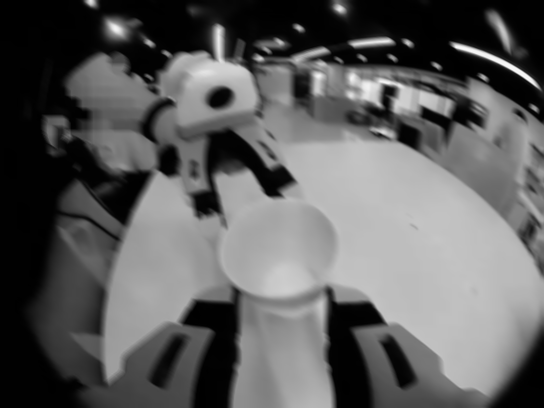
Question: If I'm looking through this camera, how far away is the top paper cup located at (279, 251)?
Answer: 0.135m.

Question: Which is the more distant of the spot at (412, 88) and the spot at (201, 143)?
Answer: The spot at (412, 88).

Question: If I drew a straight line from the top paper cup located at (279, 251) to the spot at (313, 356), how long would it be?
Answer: 0.132m.

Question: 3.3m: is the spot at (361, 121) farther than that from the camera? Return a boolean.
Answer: True

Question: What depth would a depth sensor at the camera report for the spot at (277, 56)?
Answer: 4.447m.

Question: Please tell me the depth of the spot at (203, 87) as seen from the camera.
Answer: 0.109m.

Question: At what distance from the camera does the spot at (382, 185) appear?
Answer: 0.429m.

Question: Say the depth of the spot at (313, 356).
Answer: 0.142m.

